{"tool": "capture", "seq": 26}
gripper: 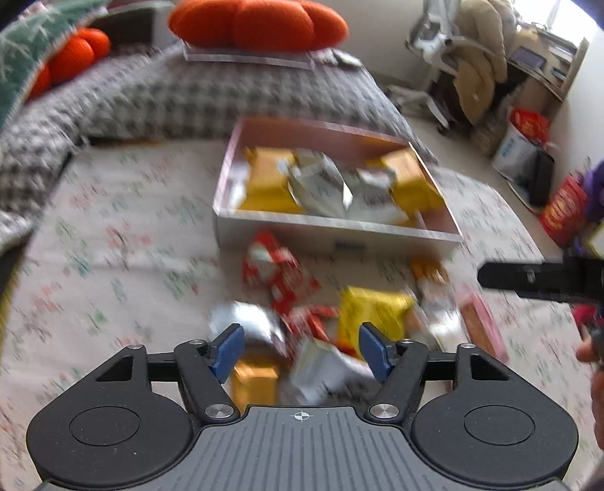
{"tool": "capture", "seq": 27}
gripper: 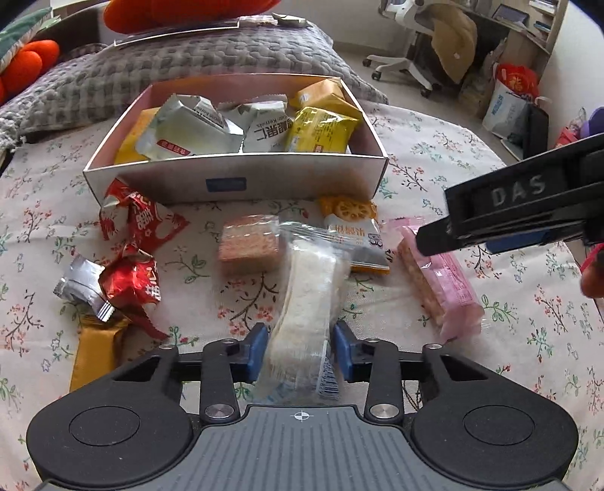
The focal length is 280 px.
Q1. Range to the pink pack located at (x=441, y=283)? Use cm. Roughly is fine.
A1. about 16 centimetres

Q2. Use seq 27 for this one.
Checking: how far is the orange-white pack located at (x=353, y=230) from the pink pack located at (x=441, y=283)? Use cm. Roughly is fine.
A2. about 7 centimetres

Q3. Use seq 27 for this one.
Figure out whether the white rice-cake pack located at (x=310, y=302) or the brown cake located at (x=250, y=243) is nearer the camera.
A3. the white rice-cake pack

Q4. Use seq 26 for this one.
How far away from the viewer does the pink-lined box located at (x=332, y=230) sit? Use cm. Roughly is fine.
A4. about 24 centimetres

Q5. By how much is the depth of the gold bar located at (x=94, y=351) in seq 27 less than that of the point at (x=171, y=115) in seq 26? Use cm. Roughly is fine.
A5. 20 centimetres

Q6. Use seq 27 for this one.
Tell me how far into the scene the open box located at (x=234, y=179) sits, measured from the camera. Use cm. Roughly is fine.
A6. about 20 centimetres

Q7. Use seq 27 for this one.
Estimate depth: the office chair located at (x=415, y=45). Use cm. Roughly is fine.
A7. about 130 centimetres

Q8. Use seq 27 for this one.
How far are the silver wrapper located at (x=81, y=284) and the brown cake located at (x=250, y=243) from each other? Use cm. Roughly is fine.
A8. about 12 centimetres

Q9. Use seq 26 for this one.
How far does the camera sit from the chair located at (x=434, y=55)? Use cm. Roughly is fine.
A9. about 112 centimetres

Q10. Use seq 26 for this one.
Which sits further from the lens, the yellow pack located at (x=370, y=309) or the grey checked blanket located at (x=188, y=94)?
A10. the grey checked blanket

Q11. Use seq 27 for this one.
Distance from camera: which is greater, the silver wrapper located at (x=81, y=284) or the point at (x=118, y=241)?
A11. the point at (x=118, y=241)

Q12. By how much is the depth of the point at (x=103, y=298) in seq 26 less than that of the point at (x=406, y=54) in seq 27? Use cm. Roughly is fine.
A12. 119 centimetres

